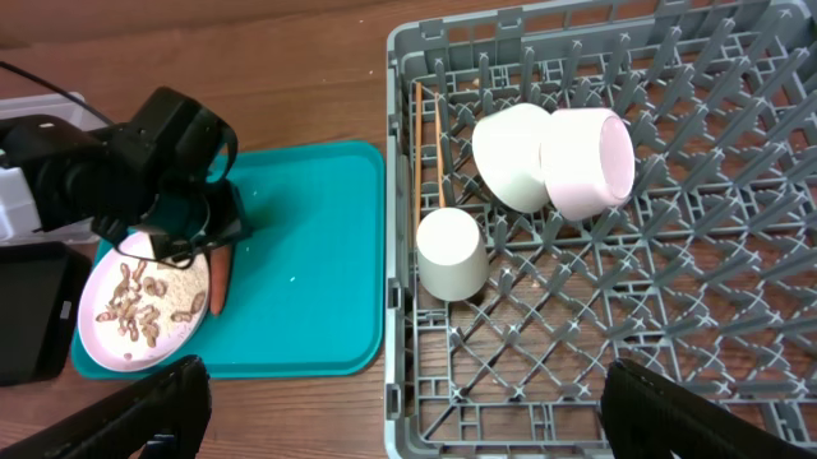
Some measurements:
Prompt: What's the left-right separation from the fingertips to the small white cup located at x=452, y=256?
Options: left 0.040 m | right 0.040 m
Response: right 0.040 m

Prompt: Please tell me the depth of the small white cup located at x=452, y=256 as seen from the camera.
Options: 0.363 m | 0.202 m
Response: 0.363 m

